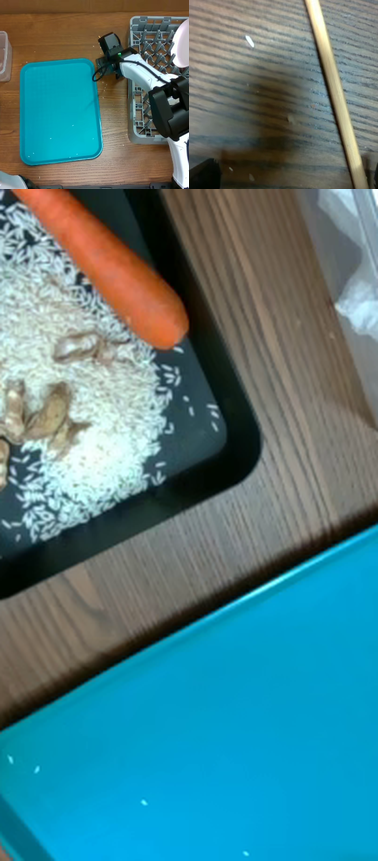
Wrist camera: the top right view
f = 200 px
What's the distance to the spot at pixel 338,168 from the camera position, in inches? About 4.1 inches.
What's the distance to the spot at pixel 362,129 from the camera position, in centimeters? About 10.5 centimeters.
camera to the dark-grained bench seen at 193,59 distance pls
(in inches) About 4.2 inches.
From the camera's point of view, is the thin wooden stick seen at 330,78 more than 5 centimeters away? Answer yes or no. Yes.
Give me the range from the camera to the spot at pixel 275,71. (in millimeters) About 107 millimeters.
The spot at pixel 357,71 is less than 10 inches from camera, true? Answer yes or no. Yes.
